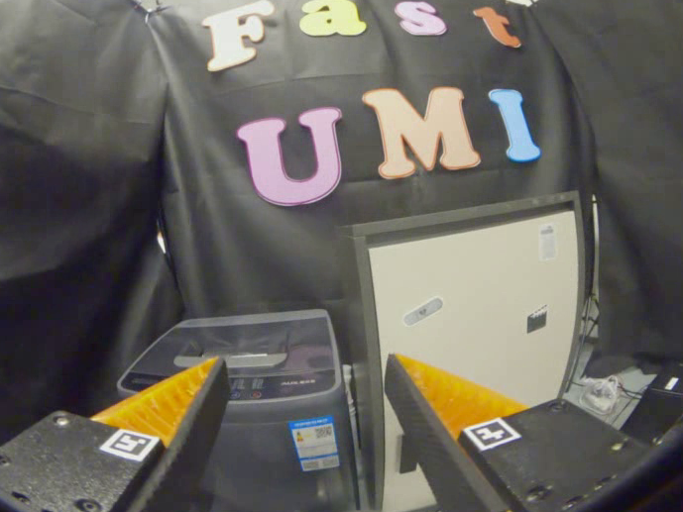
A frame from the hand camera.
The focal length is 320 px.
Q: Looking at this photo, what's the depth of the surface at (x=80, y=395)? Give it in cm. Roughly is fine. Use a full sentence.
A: The surface at (x=80, y=395) lies at roughly 41 cm from the camera.
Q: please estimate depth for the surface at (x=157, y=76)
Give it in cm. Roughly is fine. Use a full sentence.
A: Measured from the camera, the surface at (x=157, y=76) is 61 cm away.
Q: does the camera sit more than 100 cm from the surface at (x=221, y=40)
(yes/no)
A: No.
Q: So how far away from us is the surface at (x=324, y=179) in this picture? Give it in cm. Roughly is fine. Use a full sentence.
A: The camera sees the surface at (x=324, y=179) at a depth of 71 cm.
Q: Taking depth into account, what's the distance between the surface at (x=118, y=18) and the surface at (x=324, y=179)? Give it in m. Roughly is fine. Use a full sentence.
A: The real-world distance between the surface at (x=118, y=18) and the surface at (x=324, y=179) is approximately 0.85 m.
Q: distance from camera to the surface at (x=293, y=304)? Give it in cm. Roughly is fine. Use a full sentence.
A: The range from the camera to the surface at (x=293, y=304) is 74 cm.
